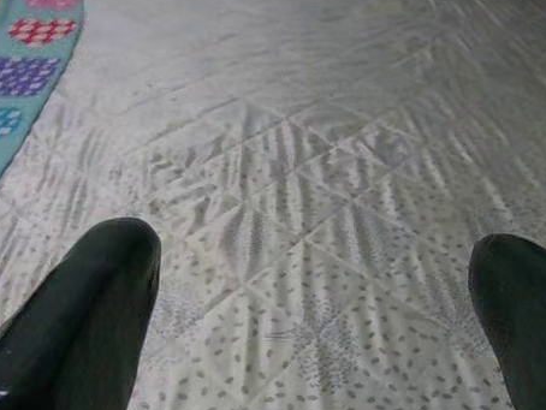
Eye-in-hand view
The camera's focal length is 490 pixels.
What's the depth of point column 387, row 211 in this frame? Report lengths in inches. Point column 387, row 211 sits about 23.7 inches away.
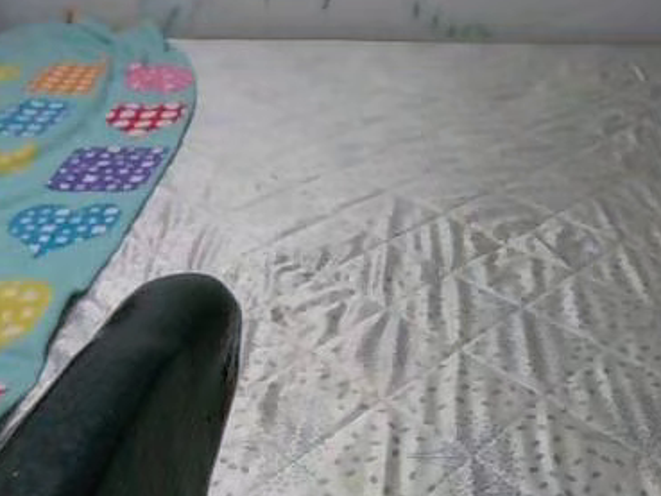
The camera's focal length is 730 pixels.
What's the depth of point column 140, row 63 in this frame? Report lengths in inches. Point column 140, row 63 sits about 51.8 inches away.
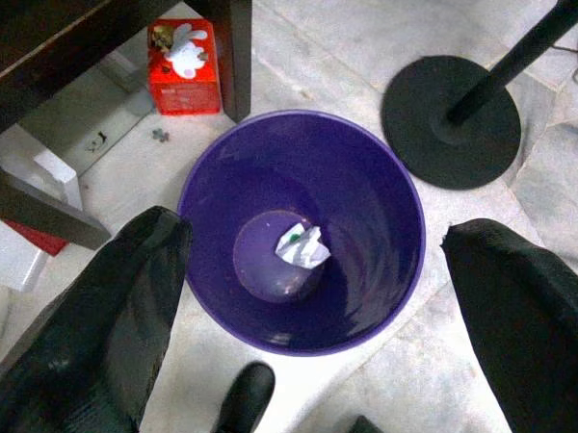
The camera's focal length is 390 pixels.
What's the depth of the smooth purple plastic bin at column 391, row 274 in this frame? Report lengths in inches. The smooth purple plastic bin at column 391, row 274 sits about 18.5 inches away.
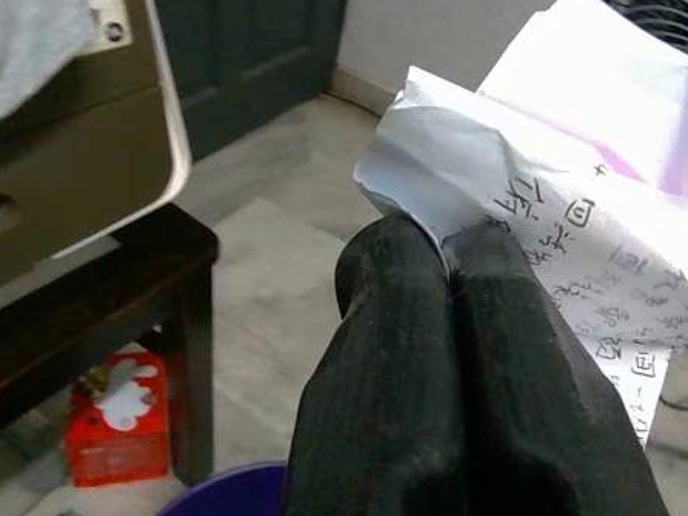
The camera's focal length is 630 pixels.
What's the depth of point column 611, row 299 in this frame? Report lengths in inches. Point column 611, row 299 sits about 4.1 inches away.
